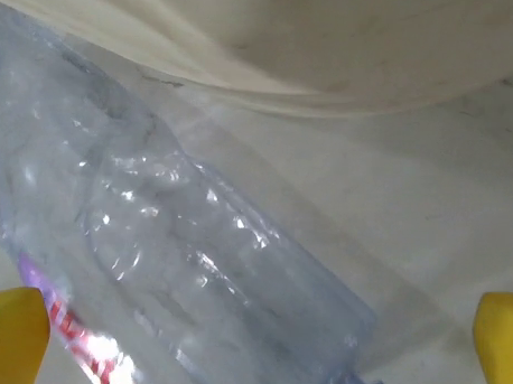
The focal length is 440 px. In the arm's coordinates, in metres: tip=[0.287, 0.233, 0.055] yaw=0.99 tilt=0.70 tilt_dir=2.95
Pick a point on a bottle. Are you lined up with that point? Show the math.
Bottle: pixel (183, 301)
Spot straight below the gripper: (303, 291)
Offset right in the picture ≈ -0.039 m
Offset up in the picture ≈ -0.004 m
Picture right, in the arm's axes = (cos(yaw), sin(yaw)) = (cos(0.99), sin(0.99)) = (0.549, 0.836)
Picture up, in the arm's axes = (-sin(yaw), cos(yaw)) = (-0.836, 0.549)
Move = offset right · picture right + offset up · picture up = -0.039 · (0.549, 0.836) + (-0.004) · (-0.836, 0.549) = (-0.018, -0.035) m
Goal = tip + move = (0.287, 0.233) + (-0.018, -0.035) = (0.269, 0.198) m
Length of the move = √((-0.018)² + (-0.035)²) = 0.039 m
Lined up (within 0.02 m)? 0.039 ≥ 0.02, so no
